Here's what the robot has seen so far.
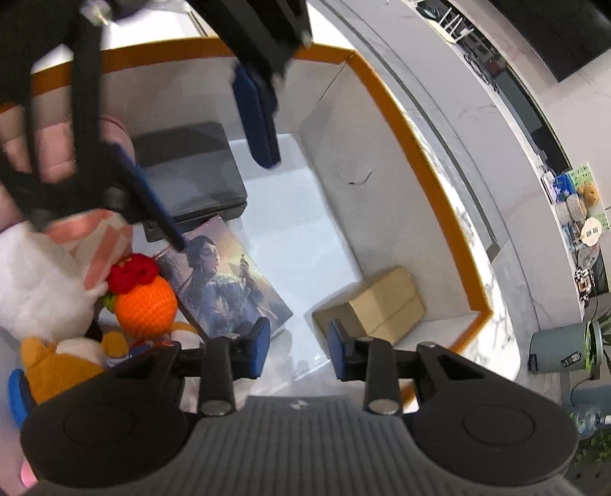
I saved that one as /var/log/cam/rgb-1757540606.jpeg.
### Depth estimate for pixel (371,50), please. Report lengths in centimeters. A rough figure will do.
116

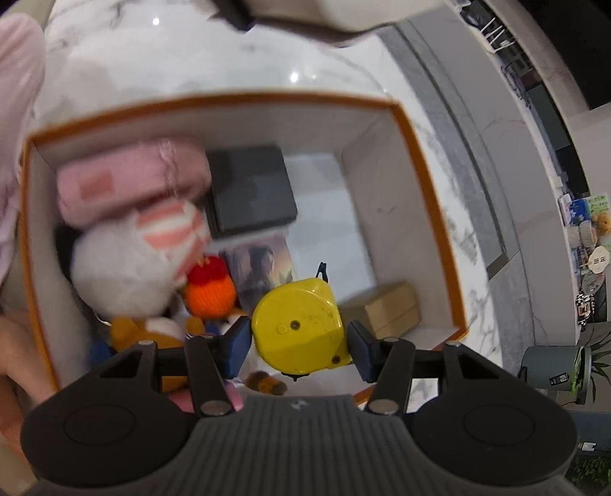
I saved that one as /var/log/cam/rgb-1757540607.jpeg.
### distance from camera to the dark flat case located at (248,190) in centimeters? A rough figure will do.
22

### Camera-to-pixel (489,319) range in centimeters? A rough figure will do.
41

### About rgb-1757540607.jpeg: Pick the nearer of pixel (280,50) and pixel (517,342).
pixel (280,50)

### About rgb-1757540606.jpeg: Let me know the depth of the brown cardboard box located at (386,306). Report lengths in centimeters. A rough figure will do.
20

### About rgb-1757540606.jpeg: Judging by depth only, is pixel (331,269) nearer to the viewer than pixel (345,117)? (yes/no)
no

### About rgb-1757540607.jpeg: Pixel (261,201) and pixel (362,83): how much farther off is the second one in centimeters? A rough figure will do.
15

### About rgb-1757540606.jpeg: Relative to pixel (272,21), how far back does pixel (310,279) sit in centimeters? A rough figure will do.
17

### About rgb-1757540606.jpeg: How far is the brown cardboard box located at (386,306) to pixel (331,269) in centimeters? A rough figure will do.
7

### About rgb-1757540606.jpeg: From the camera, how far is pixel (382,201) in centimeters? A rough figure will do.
21

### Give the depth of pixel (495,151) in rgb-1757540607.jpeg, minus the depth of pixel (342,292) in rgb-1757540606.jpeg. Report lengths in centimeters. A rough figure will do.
92

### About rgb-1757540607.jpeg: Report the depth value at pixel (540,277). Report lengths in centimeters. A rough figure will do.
114

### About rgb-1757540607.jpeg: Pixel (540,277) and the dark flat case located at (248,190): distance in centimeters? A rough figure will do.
163

